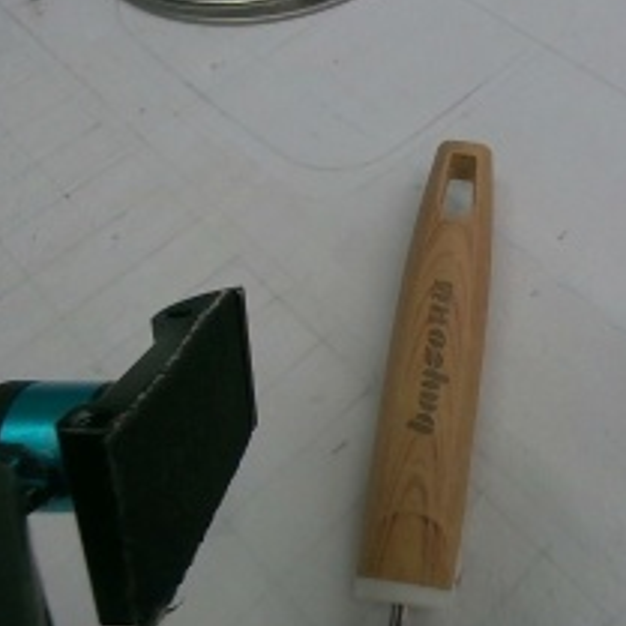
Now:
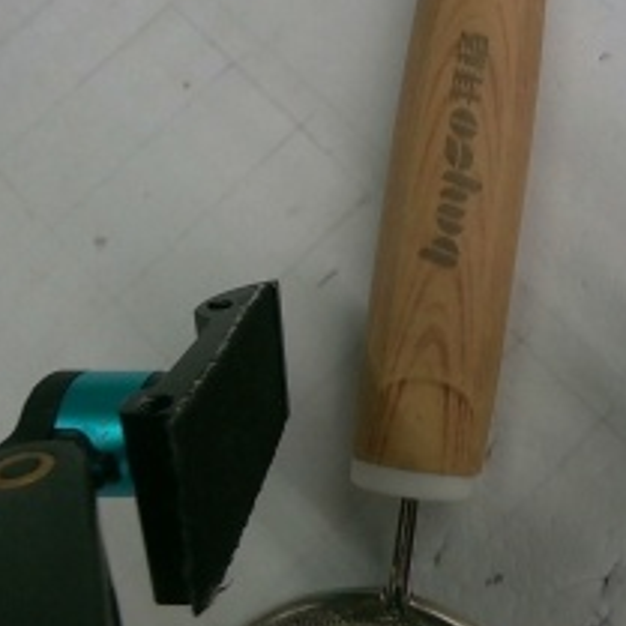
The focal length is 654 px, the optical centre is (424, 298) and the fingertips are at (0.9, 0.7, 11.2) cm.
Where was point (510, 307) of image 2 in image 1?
[471, 463]
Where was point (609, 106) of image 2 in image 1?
[539, 326]
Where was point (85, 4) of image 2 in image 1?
[176, 256]
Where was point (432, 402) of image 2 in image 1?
[415, 529]
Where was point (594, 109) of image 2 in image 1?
[529, 328]
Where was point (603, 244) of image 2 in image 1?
[538, 421]
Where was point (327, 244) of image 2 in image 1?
[340, 423]
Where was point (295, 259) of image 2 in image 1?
[315, 433]
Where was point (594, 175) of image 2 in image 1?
[530, 373]
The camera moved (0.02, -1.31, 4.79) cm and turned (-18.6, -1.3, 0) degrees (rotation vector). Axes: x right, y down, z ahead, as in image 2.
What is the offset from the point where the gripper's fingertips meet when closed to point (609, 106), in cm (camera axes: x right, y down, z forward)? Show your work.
In image 1: (539, 326)
Lens distortion: small
With the camera's turn undone = (539, 326) rotated by (18.6, 1.3, 0) degrees = (559, 108)
Disparity in x = 559 − 609 = -50 px
Pixels from centre = 559 − 424 = 135 px
Depth = (focal length × move right − pixels from centre × move ahead) / disparity = (654 × 0.02 − 135 × 4.79) / (-50) = (13.08 − 646.65) / (-50) = -633.57 / (-50) = 12.7 cm
Right of the camera = (x − centre x) × depth / focal length = (609 − 424) × 12.7 / 654 = 3.6 cm
Down from the camera = (y − centre y) × depth / focal length = (106 − 298) × 12.7 / 654 = -3.7 cm
Offset = (right, down, depth) − fingertips = (3.6, -3.7, 12.7) − (0.9, 0.7, 11.2) = (2.7, -4.4, 1.5) cm
Between the fingers? no
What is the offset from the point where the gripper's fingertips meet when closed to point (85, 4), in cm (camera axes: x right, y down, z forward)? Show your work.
In image 1: (176, 256)
Lens distortion: small
With the camera's turn undone = (176, 256) rotated by (18.6, 1.3, 0) degrees = (174, 32)
Disparity in x = 174 − 85 = 89 px
Pixels from centre = 174 − 424 = -250 px
Depth = (focal length × move right − pixels from centre × move ahead) / disparity = (654 × 0.02 − (-250) × 4.79) / 89 = (13.08 − (-1197.5)) / 89 = 1210.58 / 89 = 13.6 cm
Right of the camera = (x − centre x) × depth / focal length = (85 − 424) × 13.6 / 654 = -7.0 cm
Down from the camera = (y − centre y) × depth / focal length = (4 − 298) × 13.6 / 654 = -6.1 cm
Offset = (right, down, depth) − fingertips = (-7.0, -6.1, 13.6) − (0.9, 0.7, 11.2) = (-7.9, -6.8, 2.4) cm
Between the fingers? no
